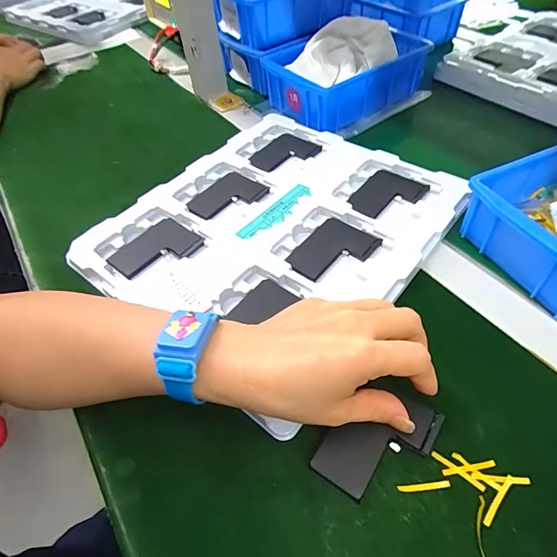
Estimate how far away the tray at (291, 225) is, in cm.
38.4
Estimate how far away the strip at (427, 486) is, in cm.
23.6
